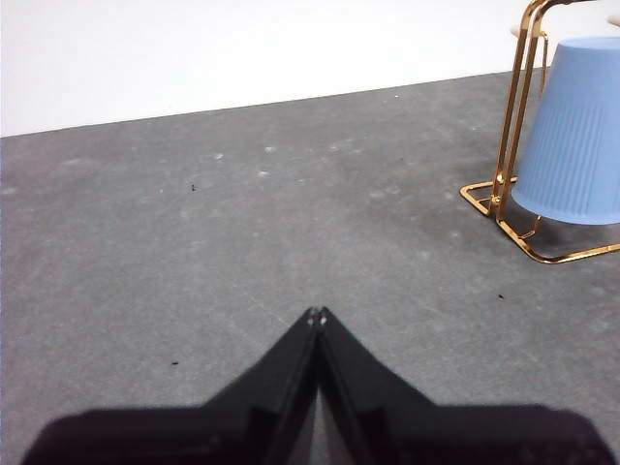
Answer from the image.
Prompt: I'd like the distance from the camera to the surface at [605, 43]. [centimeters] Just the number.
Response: 26.3

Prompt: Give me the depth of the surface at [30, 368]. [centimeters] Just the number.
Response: 27.9

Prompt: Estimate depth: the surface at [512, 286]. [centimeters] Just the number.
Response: 31.0

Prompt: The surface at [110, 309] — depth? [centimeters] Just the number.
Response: 32.0

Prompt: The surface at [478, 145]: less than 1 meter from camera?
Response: yes

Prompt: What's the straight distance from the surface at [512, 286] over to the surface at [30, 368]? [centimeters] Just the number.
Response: 32.3

